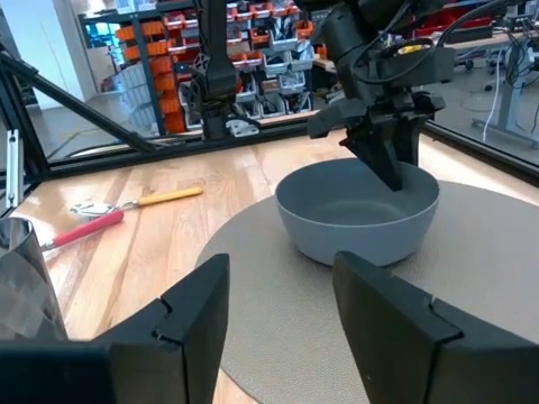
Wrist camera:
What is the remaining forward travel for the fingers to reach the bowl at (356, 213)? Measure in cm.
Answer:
Approximately 30.2 centimetres.
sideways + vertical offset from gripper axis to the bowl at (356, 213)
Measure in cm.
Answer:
Move 12.1 centimetres to the right and 10.6 centimetres down.
